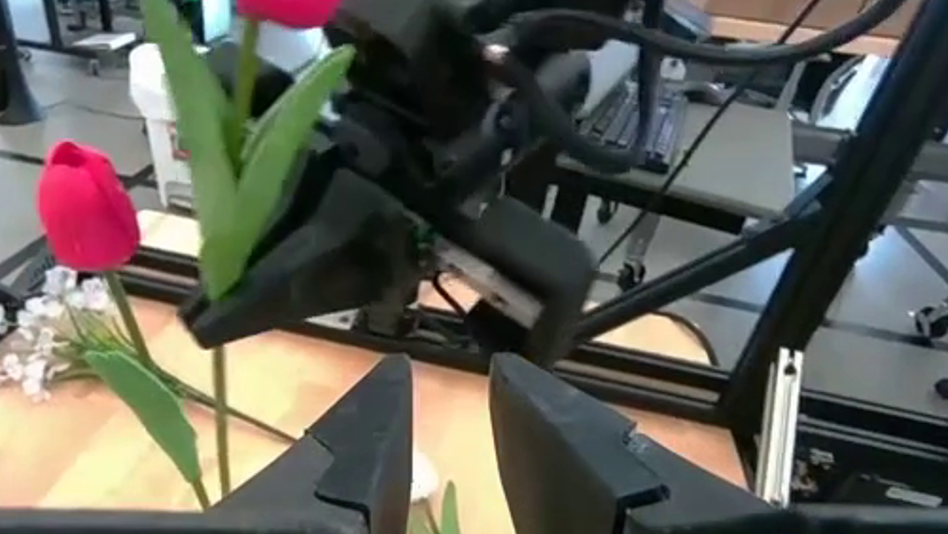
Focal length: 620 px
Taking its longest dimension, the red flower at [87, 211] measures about 0.047 m.
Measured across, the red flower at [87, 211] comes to 0.032 m.
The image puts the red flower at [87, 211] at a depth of 0.216 m.
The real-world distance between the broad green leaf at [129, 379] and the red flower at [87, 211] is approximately 0.071 m.
